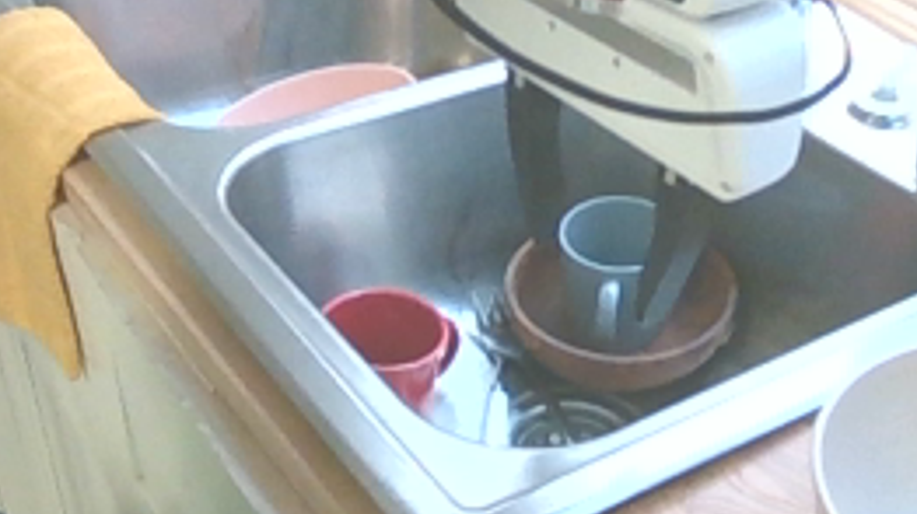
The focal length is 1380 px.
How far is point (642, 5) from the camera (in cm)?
54.7
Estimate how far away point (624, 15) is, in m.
0.578
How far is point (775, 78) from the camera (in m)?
0.536
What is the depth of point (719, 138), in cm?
55.2
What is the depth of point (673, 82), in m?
0.564
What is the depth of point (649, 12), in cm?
54.5
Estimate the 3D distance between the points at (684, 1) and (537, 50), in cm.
12.5
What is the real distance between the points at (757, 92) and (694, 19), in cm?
3.7
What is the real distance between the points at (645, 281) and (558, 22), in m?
0.125
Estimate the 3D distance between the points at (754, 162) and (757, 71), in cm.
3.8
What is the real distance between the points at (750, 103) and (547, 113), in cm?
15.4
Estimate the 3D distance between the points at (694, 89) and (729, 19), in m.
0.038
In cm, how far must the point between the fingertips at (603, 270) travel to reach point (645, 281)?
4.9
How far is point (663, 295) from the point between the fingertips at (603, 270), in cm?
5.2
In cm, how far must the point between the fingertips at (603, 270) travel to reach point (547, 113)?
8.3
